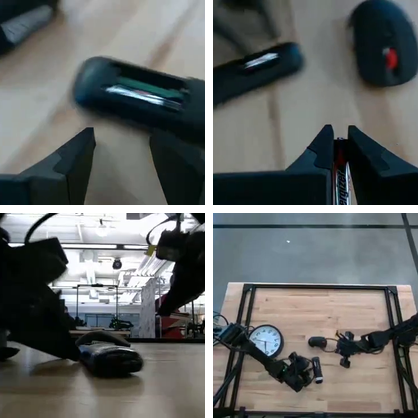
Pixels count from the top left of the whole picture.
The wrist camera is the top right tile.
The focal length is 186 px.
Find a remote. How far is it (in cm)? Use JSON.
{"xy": [237, 77], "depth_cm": 18.4}
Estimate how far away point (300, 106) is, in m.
0.185
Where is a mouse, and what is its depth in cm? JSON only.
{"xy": [384, 48], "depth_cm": 16.3}
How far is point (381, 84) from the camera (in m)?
0.172
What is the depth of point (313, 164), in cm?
6.3
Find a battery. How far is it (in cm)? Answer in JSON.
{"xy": [340, 170], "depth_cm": 8.9}
